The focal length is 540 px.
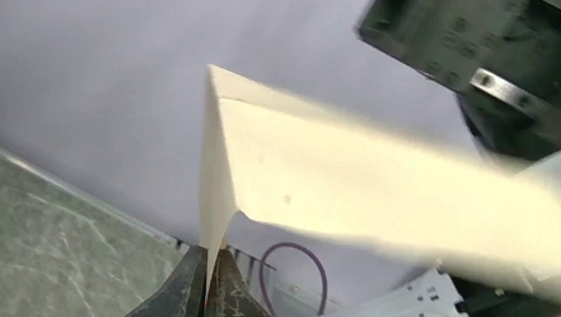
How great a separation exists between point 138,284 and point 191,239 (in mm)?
167

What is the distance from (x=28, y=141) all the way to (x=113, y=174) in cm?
14.0

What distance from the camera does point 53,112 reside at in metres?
0.79

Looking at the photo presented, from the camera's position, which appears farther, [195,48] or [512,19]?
[195,48]

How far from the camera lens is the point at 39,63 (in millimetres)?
745

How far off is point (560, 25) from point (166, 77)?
22.25 inches

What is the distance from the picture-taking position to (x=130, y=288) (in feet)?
2.38

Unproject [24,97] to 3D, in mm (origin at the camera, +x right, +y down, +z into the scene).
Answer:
(-377, -90, 775)

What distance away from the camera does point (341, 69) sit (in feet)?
2.39

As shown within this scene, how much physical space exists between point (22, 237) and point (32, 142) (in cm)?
18.8

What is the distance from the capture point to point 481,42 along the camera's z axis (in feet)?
0.85

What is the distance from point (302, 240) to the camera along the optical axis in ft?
2.95

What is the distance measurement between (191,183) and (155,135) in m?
0.10

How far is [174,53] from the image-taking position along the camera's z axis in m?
0.73

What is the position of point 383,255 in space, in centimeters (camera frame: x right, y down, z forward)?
(16.5, 16.0, 89.5)

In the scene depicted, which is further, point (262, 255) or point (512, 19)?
point (262, 255)

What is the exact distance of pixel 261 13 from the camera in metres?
0.69

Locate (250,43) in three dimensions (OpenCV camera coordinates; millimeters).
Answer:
(-40, -149, 717)

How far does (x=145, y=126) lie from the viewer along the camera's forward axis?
31.05 inches

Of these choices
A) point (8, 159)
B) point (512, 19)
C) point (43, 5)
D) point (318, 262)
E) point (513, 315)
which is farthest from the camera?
point (318, 262)

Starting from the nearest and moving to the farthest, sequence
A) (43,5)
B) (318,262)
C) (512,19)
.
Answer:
(512,19), (43,5), (318,262)

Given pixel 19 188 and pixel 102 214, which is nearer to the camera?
pixel 19 188

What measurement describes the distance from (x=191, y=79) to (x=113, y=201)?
256 millimetres
